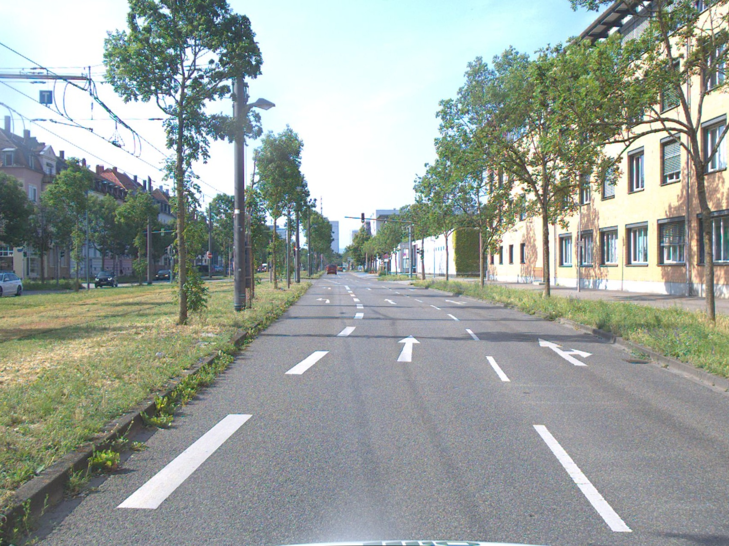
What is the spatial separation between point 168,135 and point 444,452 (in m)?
12.1

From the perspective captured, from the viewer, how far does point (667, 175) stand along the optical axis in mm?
33593

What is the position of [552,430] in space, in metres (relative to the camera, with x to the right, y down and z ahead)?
(1.86, 1.49, 7.24)

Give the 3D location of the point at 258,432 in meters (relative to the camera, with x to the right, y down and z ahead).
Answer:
(-1.02, 1.45, 7.07)

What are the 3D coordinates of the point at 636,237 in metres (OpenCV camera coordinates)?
(13.92, -1.75, 37.31)

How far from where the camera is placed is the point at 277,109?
74.4ft

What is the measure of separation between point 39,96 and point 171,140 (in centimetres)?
447

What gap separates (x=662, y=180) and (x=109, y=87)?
85.4 feet

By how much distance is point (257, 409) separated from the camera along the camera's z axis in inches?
323

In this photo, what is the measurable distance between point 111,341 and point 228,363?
12.3 feet

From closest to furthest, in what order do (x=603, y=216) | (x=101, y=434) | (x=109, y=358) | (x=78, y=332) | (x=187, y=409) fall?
(x=101, y=434)
(x=187, y=409)
(x=109, y=358)
(x=78, y=332)
(x=603, y=216)

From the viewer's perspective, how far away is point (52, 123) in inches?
872

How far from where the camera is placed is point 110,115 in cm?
2410

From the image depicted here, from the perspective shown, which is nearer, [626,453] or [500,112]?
[626,453]

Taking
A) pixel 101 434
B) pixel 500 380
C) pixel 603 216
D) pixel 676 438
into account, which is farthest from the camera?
pixel 603 216

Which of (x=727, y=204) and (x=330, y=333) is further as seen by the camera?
(x=727, y=204)

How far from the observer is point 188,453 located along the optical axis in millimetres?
6233

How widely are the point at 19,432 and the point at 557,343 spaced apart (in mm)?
12246

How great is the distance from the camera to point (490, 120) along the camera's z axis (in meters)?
29.3

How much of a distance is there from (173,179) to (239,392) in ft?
28.5

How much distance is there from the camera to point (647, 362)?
13076 mm

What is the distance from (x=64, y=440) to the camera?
5.84 meters

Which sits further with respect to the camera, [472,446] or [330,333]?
[330,333]
